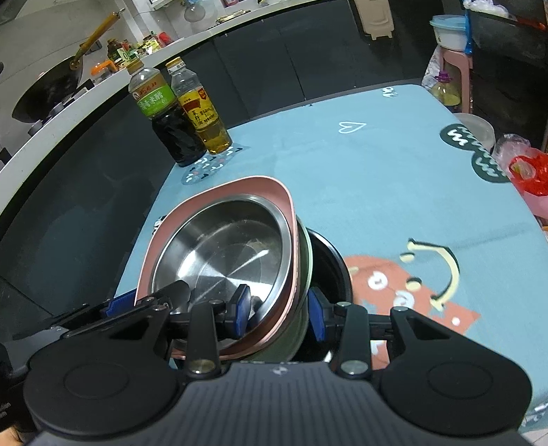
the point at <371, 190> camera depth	30.2 cm
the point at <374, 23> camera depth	101.4 cm
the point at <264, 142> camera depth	47.6 cm
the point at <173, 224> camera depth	20.5 cm
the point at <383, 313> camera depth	20.2 cm
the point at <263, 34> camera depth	122.2 cm
